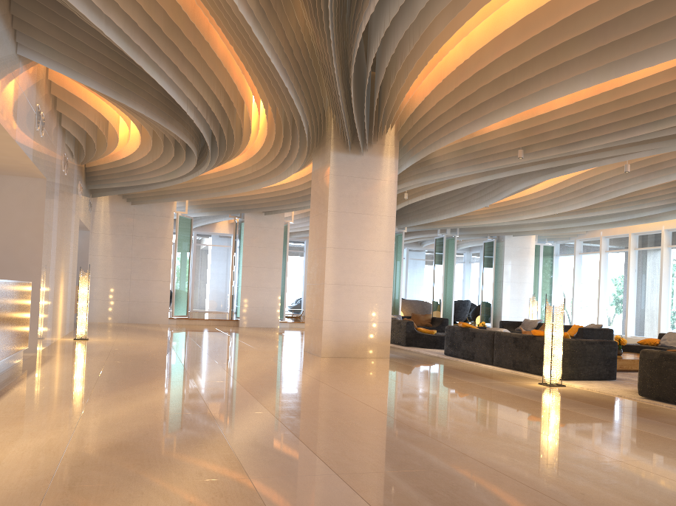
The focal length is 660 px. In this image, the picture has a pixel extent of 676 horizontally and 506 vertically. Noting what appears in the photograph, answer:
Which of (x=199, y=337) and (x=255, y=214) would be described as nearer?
(x=199, y=337)

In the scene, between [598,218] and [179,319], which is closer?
[598,218]

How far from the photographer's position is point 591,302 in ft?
73.3

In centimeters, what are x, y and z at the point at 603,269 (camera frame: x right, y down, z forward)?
(895, 56, 2170)

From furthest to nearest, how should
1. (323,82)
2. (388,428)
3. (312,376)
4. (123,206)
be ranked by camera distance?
(123,206) > (323,82) > (312,376) > (388,428)

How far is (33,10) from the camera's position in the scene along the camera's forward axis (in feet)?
23.2

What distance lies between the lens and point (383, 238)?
11509mm

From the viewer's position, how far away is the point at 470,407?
6301 millimetres

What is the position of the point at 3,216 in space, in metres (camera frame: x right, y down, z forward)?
(-4.89, -0.53, 9.84)

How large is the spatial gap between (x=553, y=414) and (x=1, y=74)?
248 inches

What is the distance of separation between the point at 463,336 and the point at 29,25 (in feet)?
26.5

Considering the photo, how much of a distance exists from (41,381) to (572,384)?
6382 millimetres

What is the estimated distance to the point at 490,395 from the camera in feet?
23.6

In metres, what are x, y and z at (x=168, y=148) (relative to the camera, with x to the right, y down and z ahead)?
(-3.54, -2.17, 13.97)

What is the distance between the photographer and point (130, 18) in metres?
6.90

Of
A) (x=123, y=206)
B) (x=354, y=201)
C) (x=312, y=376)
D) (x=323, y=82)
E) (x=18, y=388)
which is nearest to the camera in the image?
(x=18, y=388)

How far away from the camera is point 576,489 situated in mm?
3555

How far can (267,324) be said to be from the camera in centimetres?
2049

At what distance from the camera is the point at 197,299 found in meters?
27.5

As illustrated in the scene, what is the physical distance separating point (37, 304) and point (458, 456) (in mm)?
7751

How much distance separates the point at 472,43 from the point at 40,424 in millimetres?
5999

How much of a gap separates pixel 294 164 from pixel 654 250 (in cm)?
1242

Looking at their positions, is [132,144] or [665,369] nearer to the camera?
[665,369]
